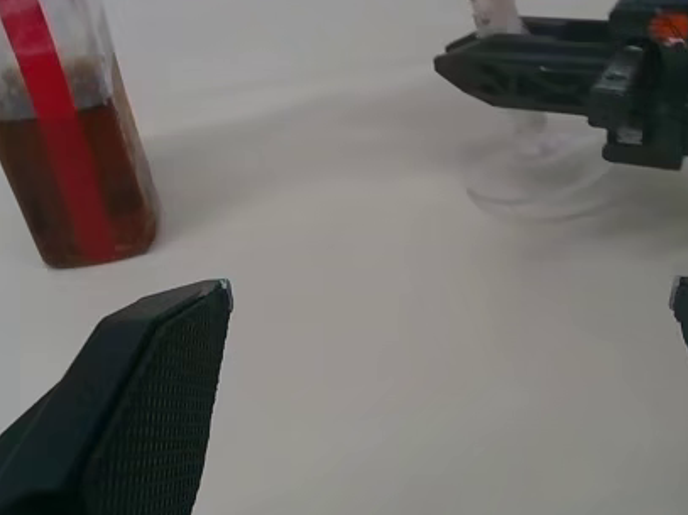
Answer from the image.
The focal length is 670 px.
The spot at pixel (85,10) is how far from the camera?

22.1 centimeters

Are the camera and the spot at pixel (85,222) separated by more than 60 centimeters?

No

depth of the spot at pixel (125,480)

6.7 centimeters

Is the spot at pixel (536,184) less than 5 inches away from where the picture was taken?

No

